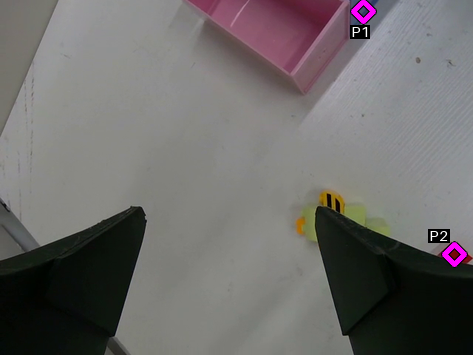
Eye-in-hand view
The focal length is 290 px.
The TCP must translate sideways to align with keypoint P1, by 12.9 cm to the right.
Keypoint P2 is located 25.0 cm from the end effector's fingertips.
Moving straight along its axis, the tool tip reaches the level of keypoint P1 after 22.4 cm.
